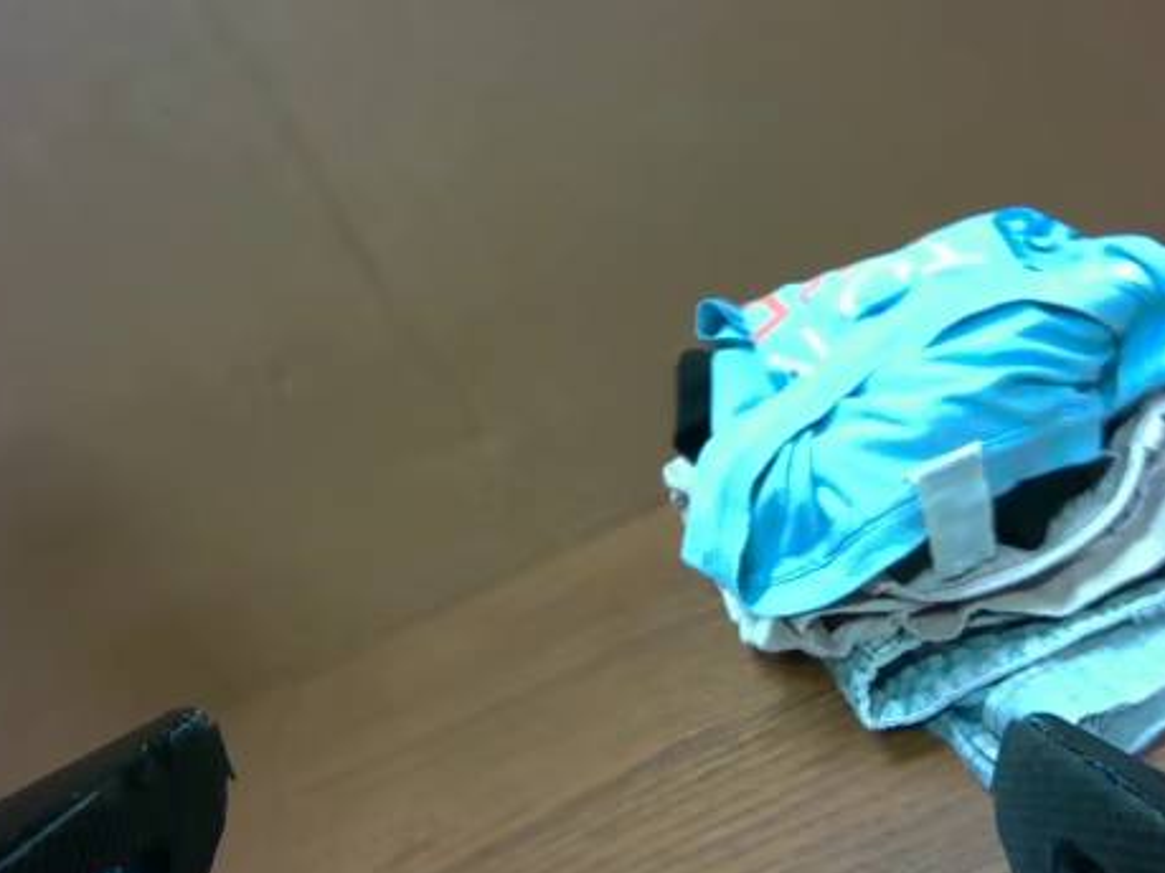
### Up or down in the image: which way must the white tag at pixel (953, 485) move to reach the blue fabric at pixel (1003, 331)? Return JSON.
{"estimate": "up"}

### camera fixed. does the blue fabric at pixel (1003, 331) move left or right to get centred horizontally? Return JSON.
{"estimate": "left"}

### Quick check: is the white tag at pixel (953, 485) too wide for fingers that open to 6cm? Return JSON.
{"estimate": false}

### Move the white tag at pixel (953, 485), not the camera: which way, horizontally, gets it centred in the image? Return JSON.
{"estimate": "left"}

